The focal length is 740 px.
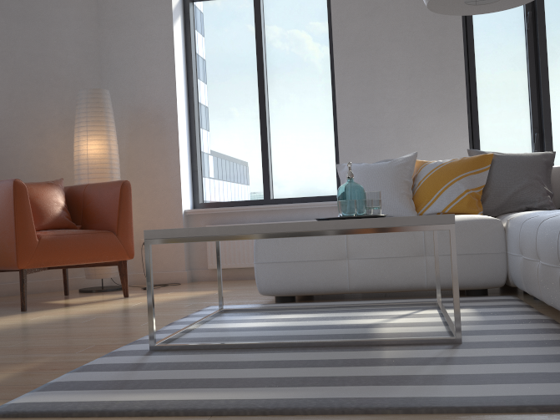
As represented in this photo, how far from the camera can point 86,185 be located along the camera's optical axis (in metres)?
5.21

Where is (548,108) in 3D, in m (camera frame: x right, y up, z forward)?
(2.15, 0.81, 5.94)

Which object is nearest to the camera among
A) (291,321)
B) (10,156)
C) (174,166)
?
(291,321)

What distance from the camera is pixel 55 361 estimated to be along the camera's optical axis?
2601mm

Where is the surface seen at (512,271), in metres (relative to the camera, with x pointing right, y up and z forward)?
(1.16, -0.31, 3.71)

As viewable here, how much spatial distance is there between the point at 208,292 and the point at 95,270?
1059 mm

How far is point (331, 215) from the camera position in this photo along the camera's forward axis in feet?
19.7

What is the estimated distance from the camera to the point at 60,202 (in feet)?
16.3

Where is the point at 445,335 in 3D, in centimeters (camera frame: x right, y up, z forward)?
(59, -45, 266)

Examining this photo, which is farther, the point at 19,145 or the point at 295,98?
the point at 295,98

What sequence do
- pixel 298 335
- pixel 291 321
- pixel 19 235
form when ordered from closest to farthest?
1. pixel 298 335
2. pixel 291 321
3. pixel 19 235

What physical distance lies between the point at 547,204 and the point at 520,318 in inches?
65.0

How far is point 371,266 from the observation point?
3974mm

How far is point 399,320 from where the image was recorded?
311 cm

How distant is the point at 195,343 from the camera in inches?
108

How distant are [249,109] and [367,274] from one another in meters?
2.85

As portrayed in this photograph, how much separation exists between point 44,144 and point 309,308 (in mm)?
3165

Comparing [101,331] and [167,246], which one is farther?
[167,246]

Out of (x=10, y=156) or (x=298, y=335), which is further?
(x=10, y=156)

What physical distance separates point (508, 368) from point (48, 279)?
4514 millimetres

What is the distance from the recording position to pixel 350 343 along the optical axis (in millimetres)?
2538

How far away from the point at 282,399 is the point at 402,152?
13.7 ft

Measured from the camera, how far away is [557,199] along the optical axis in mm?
4659
